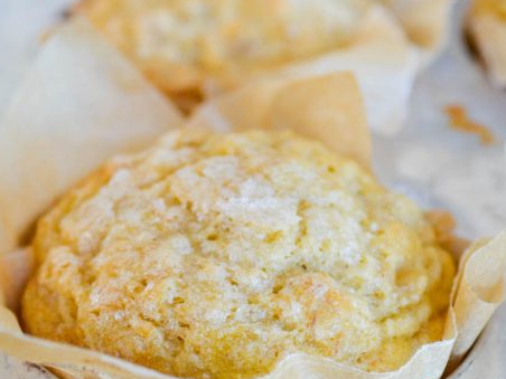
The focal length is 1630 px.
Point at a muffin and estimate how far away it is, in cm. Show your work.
Position in the image: (236, 259)
Edges: (35, 256), (455, 269)
Apparent size = sqrt((455 - 35)^2 + (269 - 256)^2) = 420 px
Physical size: about 6.8 cm
Depth = focal length * physical size / apparent size = 1630 * 6.8 / 420 = 26.4 cm
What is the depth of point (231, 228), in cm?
26.6
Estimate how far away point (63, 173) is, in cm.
29.7
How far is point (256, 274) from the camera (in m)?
0.260
